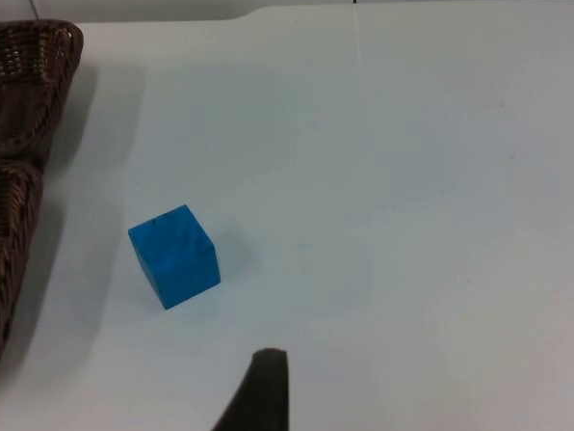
### From the camera, how far is the spot at pixel <269, 112>?
[A] 60.0 centimeters
[B] 28.1 centimeters
[C] 87.7 centimeters
[D] 41.0 centimeters
A

### Does the spot at pixel <202, 388> fall at a range of less than 70 centimeters from the camera?
[A] Yes
[B] No
A

### Could you estimate how far the spot at pixel <91, 405> is from the camera?
[A] 40.1 centimeters
[B] 18.5 centimeters
A

### Tell me how far into the scene the spot at pixel <454, 276> sits, measured from the camera.
[A] 46.4 centimeters
[B] 96.3 centimeters
[C] 22.4 centimeters
[D] 10.8 centimeters
A

### Seen from the camera, which is farther off, the spot at pixel <281, 313> or the spot at pixel <221, 158>?
[A] the spot at pixel <221, 158>
[B] the spot at pixel <281, 313>
A

### What's the depth to the spot at pixel <304, 327>?
[A] 91.2 centimeters
[B] 43.7 centimeters
[C] 190.5 centimeters
[D] 397.7 centimeters
B

